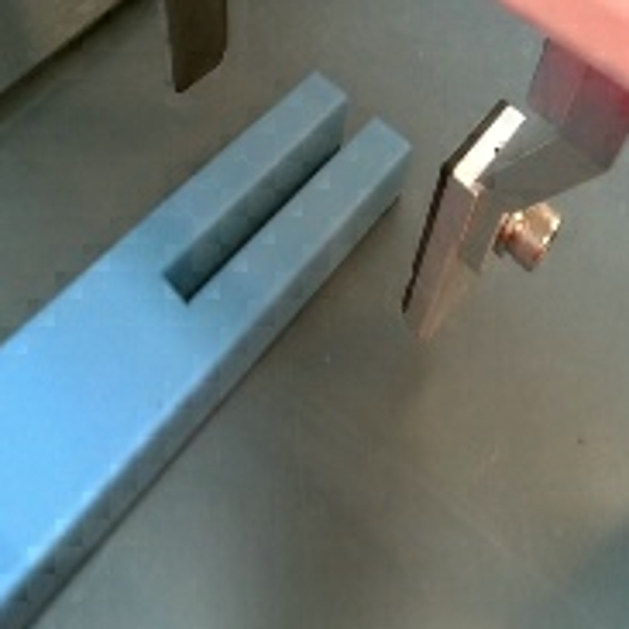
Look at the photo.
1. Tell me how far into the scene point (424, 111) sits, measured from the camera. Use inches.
7.5 in from the camera.
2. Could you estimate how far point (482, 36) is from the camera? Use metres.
Depth: 0.214 m.
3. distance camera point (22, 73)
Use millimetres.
173 mm or so.
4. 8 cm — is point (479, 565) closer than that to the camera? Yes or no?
No.
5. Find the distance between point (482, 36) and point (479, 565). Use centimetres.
Roughly 15.6 cm.
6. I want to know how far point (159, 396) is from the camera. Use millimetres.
118 mm.
